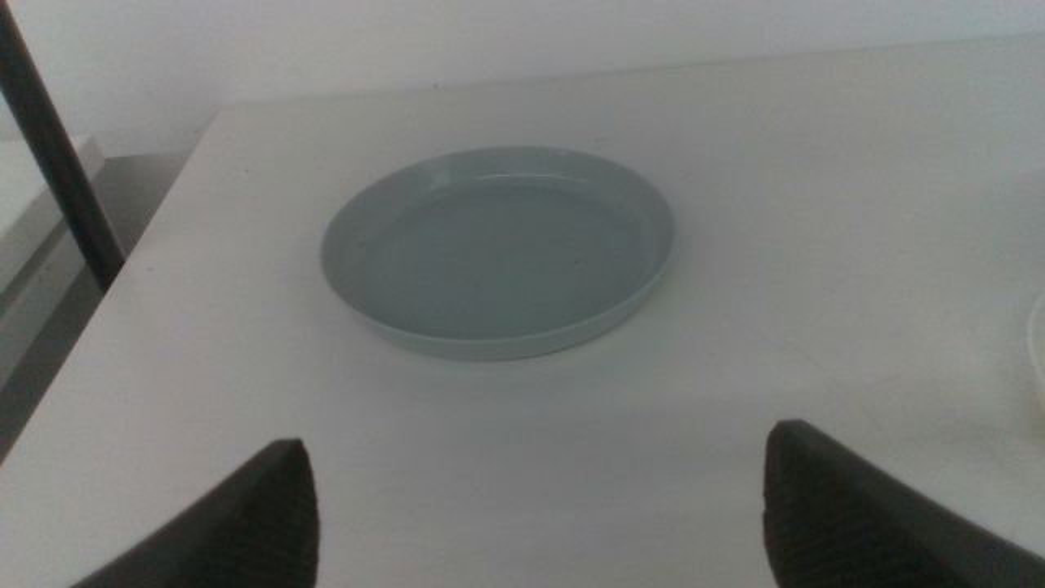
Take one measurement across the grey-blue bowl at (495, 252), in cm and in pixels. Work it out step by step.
Real size ≈ 18.1 cm
Edge pixels: (322, 253), (668, 253)
Size in the image = 668 − 322 = 346 px
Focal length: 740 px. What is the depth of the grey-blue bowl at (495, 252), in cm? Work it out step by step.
Distance from the camera = focal length × real size / size in the image = 740 × 18.1 / 346 = 38.7 cm
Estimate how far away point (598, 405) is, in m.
0.31
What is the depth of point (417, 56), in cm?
59.1
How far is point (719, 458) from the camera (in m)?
0.28
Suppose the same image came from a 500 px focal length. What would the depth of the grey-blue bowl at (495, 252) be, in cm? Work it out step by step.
Distance from the camera = focal length × real size / size in the image = 500 × 18.1 / 346 = 26.2 cm
